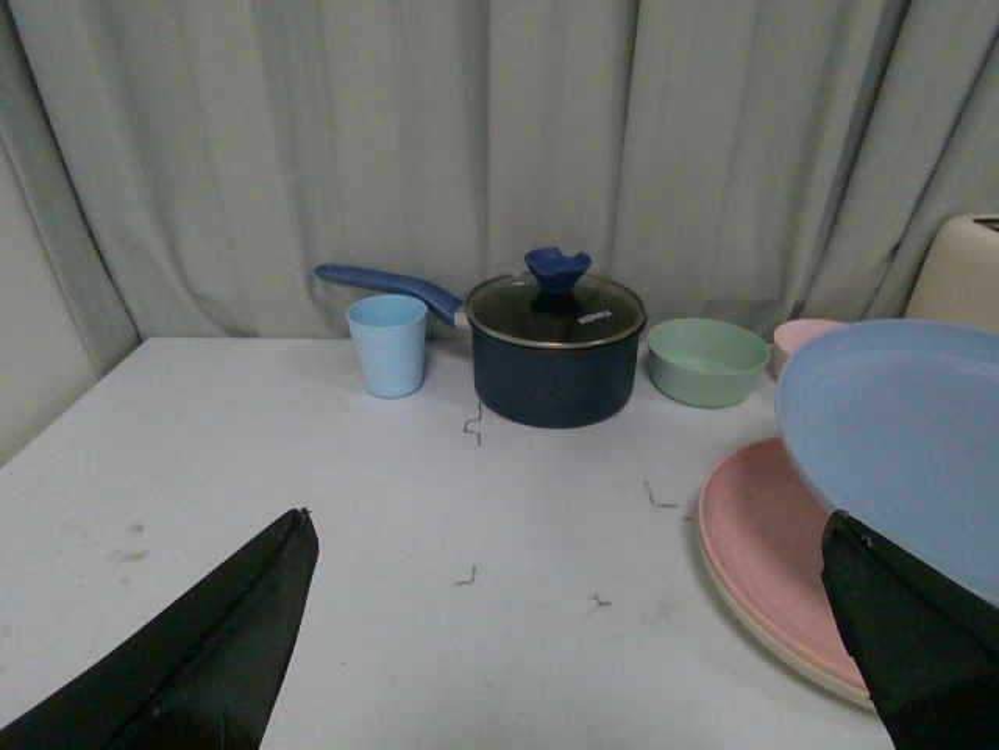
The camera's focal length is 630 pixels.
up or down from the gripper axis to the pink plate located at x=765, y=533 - down
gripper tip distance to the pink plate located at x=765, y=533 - 39.8 cm
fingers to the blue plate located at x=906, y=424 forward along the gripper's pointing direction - 25.0 cm
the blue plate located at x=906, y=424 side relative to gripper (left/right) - right
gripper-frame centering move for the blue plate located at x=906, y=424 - right: 25.1 cm, then down: 14.9 cm
